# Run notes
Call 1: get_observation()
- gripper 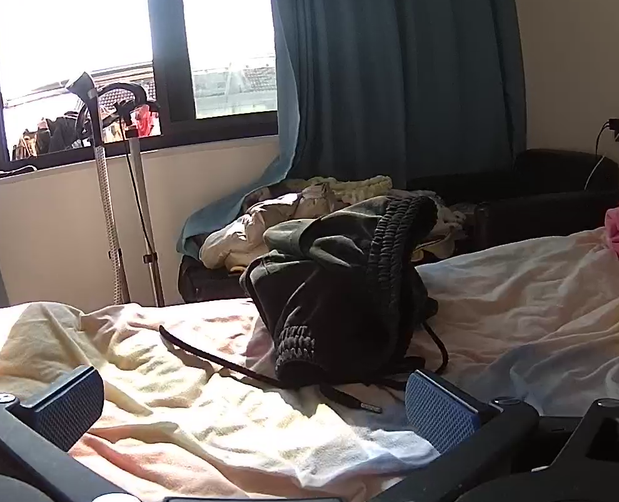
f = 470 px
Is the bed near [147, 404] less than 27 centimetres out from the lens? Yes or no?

No.

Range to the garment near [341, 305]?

53.0 centimetres.

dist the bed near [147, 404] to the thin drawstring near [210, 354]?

9.9 centimetres.

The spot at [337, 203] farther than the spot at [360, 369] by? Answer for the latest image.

94.8 centimetres.

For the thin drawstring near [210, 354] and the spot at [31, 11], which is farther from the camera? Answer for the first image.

The spot at [31, 11].

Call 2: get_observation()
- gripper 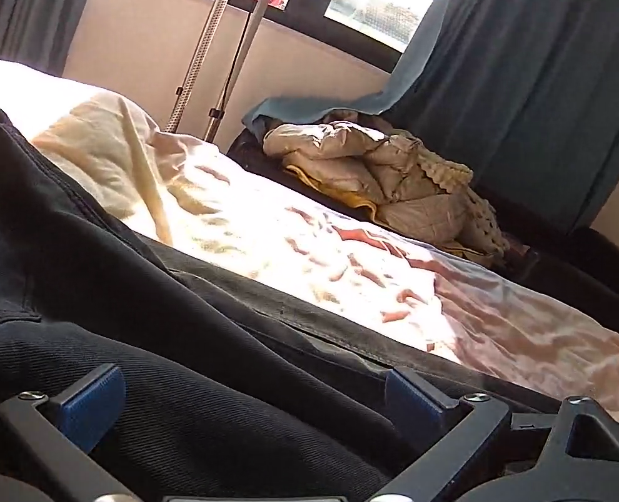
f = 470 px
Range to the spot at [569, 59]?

163.3 centimetres.

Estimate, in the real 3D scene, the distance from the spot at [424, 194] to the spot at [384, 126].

33.0 centimetres.

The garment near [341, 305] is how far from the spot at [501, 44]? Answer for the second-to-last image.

192.9 centimetres.

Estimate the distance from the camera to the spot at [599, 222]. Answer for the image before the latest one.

138.1 centimetres.

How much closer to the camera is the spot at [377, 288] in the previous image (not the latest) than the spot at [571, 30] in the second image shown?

106.9 centimetres.

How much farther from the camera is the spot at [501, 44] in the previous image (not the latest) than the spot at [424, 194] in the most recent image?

53.9 centimetres.

